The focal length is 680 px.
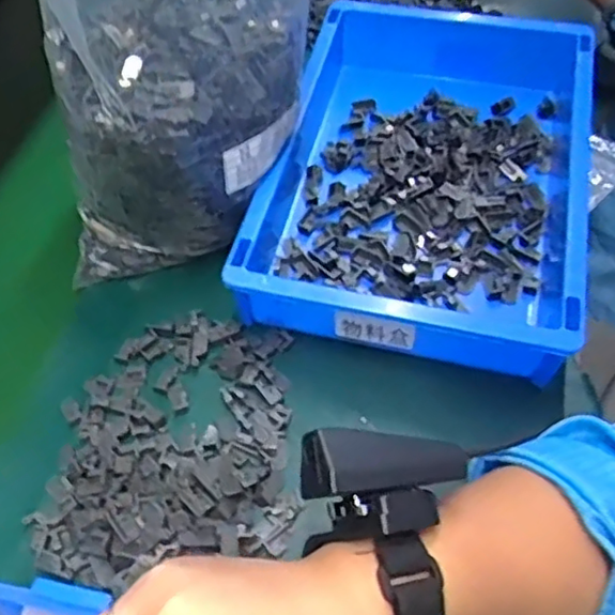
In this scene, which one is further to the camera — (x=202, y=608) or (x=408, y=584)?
(x=408, y=584)

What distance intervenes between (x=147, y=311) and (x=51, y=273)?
0.09m

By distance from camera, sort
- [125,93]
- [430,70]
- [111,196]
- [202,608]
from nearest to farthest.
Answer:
[202,608]
[125,93]
[111,196]
[430,70]

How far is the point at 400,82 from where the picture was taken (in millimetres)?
625

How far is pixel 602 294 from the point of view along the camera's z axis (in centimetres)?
84.0

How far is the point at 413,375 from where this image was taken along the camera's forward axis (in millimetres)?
455

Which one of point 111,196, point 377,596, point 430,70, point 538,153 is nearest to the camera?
point 377,596

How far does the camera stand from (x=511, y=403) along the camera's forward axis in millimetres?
446

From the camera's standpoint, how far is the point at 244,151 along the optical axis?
16.81 inches

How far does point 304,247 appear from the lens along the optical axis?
1.625 feet

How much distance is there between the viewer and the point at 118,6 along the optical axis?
1.463ft

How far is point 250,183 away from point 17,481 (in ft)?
0.77

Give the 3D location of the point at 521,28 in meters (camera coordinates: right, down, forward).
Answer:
(0.170, -0.222, 0.558)

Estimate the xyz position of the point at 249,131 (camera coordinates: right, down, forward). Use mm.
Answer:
(-36, -109, 422)

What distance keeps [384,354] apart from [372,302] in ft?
0.20

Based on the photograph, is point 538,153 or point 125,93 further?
point 538,153

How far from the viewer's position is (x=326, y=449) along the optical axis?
0.29 m

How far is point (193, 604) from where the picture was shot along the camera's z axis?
24.1 centimetres

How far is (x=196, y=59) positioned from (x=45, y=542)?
301 mm

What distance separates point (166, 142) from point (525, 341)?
23.2 centimetres

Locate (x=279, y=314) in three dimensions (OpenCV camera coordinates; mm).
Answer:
(-19, 5, 452)

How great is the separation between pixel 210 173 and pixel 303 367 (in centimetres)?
13.9

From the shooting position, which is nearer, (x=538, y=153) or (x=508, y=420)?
(x=508, y=420)
